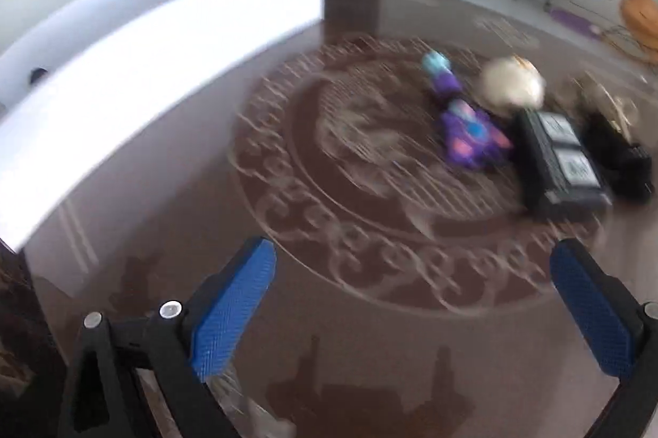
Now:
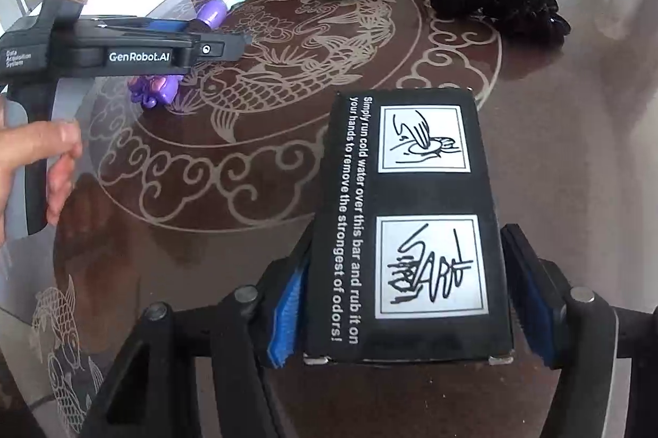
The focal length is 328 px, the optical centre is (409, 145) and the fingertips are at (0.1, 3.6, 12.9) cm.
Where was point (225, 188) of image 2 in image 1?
[428, 276]
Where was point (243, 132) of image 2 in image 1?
[440, 231]
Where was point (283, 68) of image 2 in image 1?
[462, 177]
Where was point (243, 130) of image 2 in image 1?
[440, 229]
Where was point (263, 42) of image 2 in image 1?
[437, 140]
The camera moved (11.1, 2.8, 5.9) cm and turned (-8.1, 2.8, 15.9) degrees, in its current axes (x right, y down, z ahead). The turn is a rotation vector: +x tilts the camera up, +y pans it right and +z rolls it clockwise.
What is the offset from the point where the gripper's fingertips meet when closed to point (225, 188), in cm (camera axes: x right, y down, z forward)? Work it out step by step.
In image 1: (428, 276)
Lens distortion: too large to triangulate
Estimated depth ≈ 14.0 cm
Right of the camera ≈ -9.0 cm
Down from the camera ≈ 2.1 cm
Offset = (right, down, depth) - fingertips = (-9.0, 2.1, 14.0) - (0.1, 3.6, 12.9) = (-9.1, -1.5, 1.1) cm
If I closed now, would that point be between the fingertips? no
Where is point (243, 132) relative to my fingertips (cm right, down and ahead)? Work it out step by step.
In image 1: (440, 231)
Lens distortion: too large to triangulate
Estimated depth ≈ 16.2 cm
Right of the camera ≈ -9.0 cm
Down from the camera ≈ -0.7 cm
Offset = (right, down, depth) - fingertips = (-9.0, -0.7, 16.2) - (0.1, 3.6, 12.9) = (-9.1, -4.3, 3.3) cm
If I closed now, would that point be between the fingertips? no
